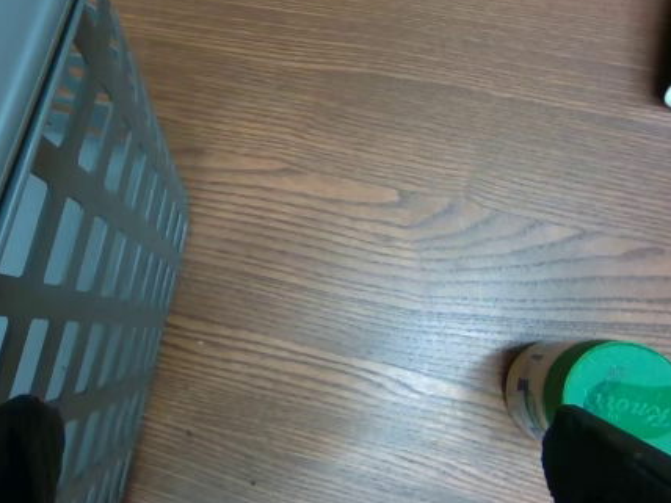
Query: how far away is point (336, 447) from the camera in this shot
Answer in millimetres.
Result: 338 millimetres
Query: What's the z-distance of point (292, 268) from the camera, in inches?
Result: 14.1 inches
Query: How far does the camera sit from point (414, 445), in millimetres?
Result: 340 millimetres
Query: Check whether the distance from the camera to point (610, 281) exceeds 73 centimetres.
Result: No
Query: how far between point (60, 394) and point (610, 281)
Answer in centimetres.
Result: 34.7 centimetres
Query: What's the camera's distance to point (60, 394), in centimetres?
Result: 16.3 centimetres
